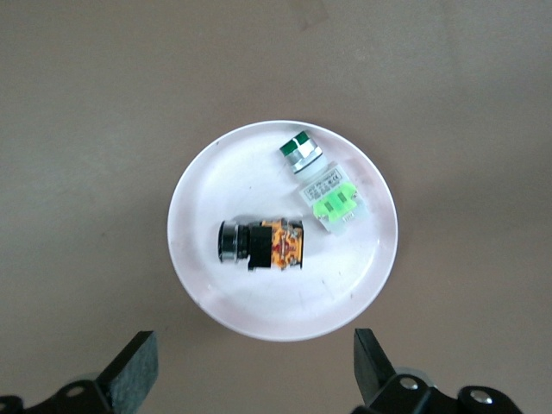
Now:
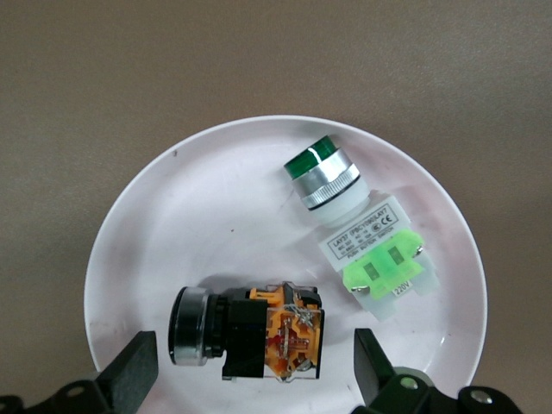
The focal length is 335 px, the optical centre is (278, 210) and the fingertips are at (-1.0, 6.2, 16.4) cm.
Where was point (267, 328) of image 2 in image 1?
[272, 240]
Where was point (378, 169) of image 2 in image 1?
[335, 149]
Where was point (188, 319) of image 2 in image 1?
[228, 237]
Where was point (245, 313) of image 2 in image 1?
[259, 232]
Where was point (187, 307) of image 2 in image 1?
[227, 231]
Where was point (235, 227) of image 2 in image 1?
[252, 185]
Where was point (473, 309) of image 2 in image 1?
[391, 228]
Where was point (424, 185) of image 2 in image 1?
[361, 157]
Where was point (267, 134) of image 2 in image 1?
[269, 130]
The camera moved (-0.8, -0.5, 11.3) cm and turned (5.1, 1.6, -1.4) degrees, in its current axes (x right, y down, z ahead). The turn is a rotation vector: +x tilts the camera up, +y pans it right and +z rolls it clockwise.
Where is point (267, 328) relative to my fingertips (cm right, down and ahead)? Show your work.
Match in image 1: (272, 240)
Lens distortion: small
Corrected for the turn = (272, 240) rotated by (-5.1, -1.6, 1.4) degrees = (261, 270)
Disparity in y = 270 - 328 = -58 px
Pixels from centre = 270 - 210 = 60 px
Depth = (focal length × move down - pixels from centre × move ahead) / disparity = (335 × (-0.5) - 60 × 11.3) / (-58) = (-167.5 - 678) / (-58) = -845.5 / (-58) = 14.6 cm
Right of the camera = (x - centre x) × depth / focal length = (267 - 278) × 14.6 / 335 = -0.5 cm
Down from the camera = (y - centre y) × depth / focal length = (328 - 210) × 14.6 / 335 = 5.1 cm
Offset = (right, down, depth) - fingertips = (-0.5, 5.1, 14.6) - (-1.0, 6.2, 16.4) = (0.5, -1.1, -1.8) cm
Between the fingers? maybe
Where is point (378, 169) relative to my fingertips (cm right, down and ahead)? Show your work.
Match in image 1: (335, 149)
Lens distortion: small
Corrected for the turn = (335, 149) rotated by (-5.1, -1.6, 1.4) degrees = (326, 181)
Disparity in x = 326 - 378 = -52 px
Pixels from centre = 326 - 278 = 48 px
Depth = (focal length × move right - pixels from centre × move ahead) / disparity = (335 × (-0.8) - 48 × 11.3) / (-52) = (-268 - 542.4) / (-52) = -810.4 / (-52) = 15.6 cm
Right of the camera = (x - centre x) × depth / focal length = (378 - 278) × 15.6 / 335 = 4.7 cm
Down from the camera = (y - centre y) × depth / focal length = (169 - 210) × 15.6 / 335 = -1.9 cm
Offset = (right, down, depth) - fingertips = (4.7, -1.9, 15.6) - (-1.0, 6.2, 16.4) = (5.7, -8.1, -0.8) cm
Between the fingers? no
